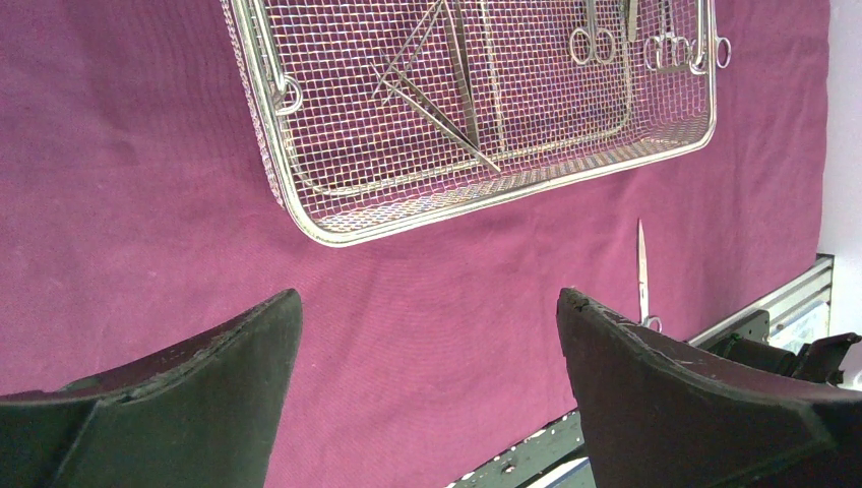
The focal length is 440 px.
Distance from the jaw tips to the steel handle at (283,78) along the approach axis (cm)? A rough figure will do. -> 9 centimetres along the approach axis.
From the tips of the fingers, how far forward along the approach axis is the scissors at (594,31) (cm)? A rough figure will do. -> The scissors at (594,31): 29 centimetres.
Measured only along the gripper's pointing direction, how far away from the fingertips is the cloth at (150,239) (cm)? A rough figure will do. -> The cloth at (150,239) is 7 centimetres ahead.
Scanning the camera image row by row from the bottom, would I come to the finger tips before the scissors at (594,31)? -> Yes.
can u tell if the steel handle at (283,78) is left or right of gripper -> From what I can see, left.
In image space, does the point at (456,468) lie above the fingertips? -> No.
